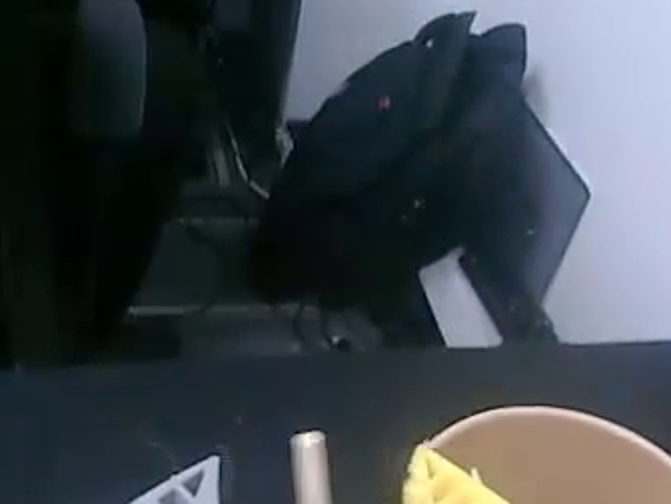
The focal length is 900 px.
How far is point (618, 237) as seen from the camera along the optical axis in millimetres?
1013

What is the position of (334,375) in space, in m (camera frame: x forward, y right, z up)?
(0.457, -0.001, -0.063)

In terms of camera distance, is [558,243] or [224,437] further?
[558,243]

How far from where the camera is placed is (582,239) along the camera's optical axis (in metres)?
1.073

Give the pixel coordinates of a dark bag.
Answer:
(424,181)

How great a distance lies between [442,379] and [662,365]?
129 mm

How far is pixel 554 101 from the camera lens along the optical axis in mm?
1125

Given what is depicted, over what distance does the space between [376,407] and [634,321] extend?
2.058 ft

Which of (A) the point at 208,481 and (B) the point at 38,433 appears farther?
(B) the point at 38,433

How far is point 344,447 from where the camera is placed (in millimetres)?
425

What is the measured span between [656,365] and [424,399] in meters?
0.139

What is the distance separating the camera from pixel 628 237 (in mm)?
995

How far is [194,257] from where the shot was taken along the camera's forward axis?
143.3cm

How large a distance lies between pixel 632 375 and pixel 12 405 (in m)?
0.320

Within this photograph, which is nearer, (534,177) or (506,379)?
(506,379)

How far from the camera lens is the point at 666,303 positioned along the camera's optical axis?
0.942 m

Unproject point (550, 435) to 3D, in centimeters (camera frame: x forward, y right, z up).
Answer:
(25.7, 6.2, -5.3)

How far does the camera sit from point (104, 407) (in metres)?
0.423
